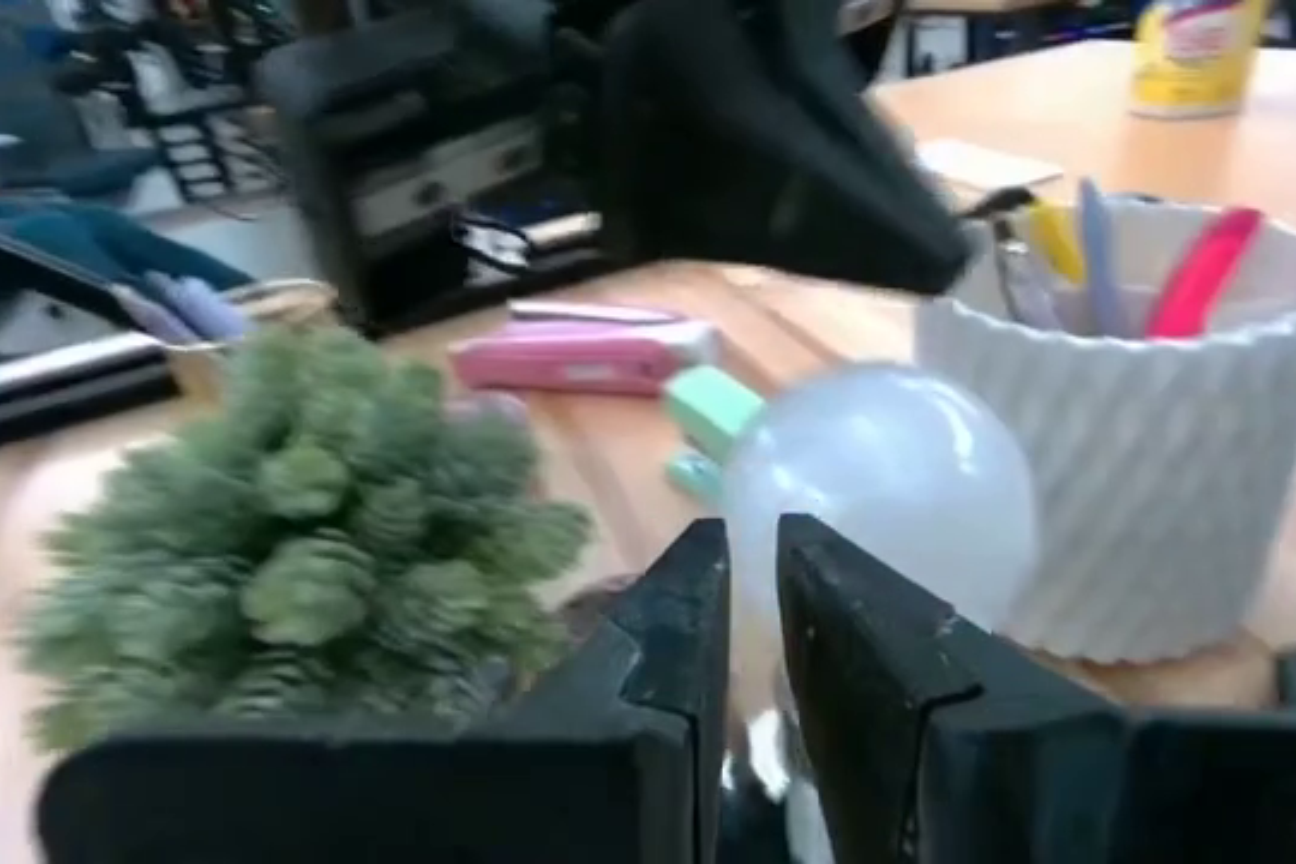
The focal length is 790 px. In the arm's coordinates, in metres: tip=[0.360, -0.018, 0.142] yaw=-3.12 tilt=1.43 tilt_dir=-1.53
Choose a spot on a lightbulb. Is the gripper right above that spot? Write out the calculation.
Lightbulb: pixel (877, 490)
Spot straight below the gripper: below the image
Offset right in the image ≈ 0.020 m
Offset up in the image ≈ 0.023 m
Image right, in the arm's axes = (cos(yaw), sin(yaw)) = (cos(-3.12), sin(-3.12)) = (-1.000, -0.022)
Image up, in the arm's axes = (-sin(yaw), cos(yaw)) = (0.022, -1.000)
Move = offset right * image right + offset up * image up = 0.020 * (-1.000, -0.022) + 0.023 * (0.022, -1.000) = (-0.019, -0.023) m
Goal = tip + move = (0.360, -0.018) + (-0.019, -0.023) = (0.341, -0.041) m
Distance to move = sqrt((-0.019)^2 + (-0.023)^2) = 0.030 m
Lined up (within 0.02 m)? 0.030 >= 0.02, so no
